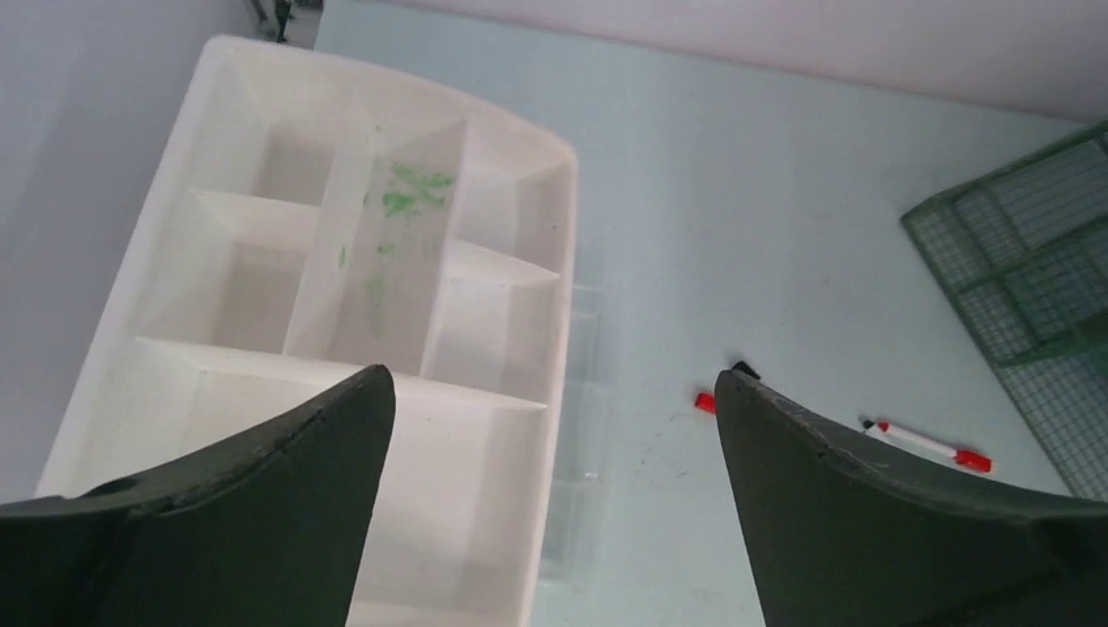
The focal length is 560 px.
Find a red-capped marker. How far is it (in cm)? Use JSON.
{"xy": [967, 457], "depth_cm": 50.5}
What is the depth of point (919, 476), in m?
0.078
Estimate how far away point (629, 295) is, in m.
0.515
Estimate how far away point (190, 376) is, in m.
0.226
